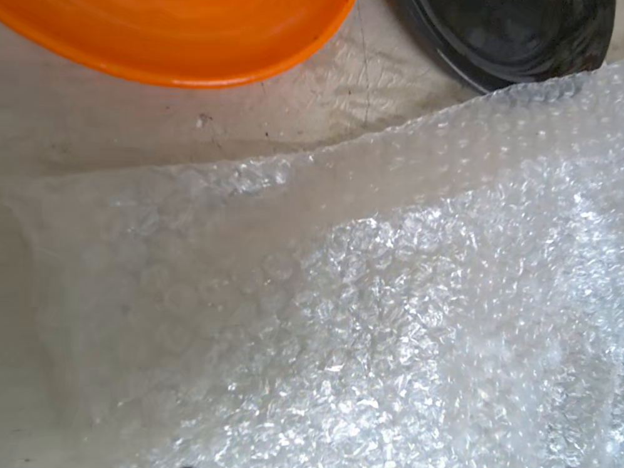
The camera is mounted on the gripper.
Q: i need the depth for the point at column 475, row 437
I need it in m. Number only.
A: 0.184
Q: Is the point at column 506, row 407 set back farther from the camera than the point at column 183, row 272? True or false?
A: true
Q: I'd like the distance from the camera to the point at column 61, row 342. I need it in m. Number only.
A: 0.143
Q: At what distance from the camera does the point at column 433, row 435 appear (m)? Number only.
A: 0.178
Q: the depth at the point at column 458, row 112 (m)? Number only.
A: 0.196
Q: How much distance lies between the point at column 458, row 112 and the point at column 463, row 84, point to point (m)? Number only.
A: 0.014
Q: What's the range from the camera to the point at column 463, row 84 (m)? Number only.
A: 0.198
Q: How far would I have to move to get from the point at column 183, row 272 to the point at column 433, row 435 in a straight line (m)? Number only.
A: 0.123
